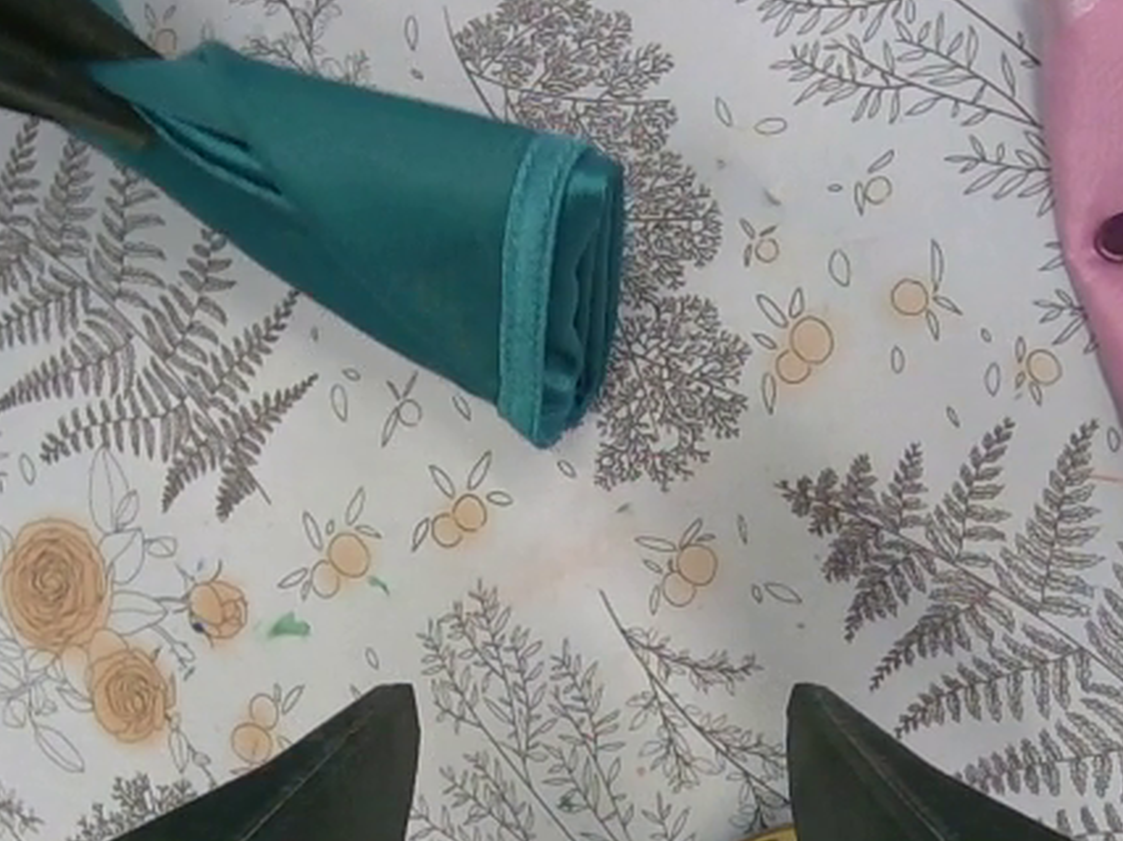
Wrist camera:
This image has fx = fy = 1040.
How long is the napkin at pixel <458, 235> at its longest point? Tell me briefly.
9.4cm or so.
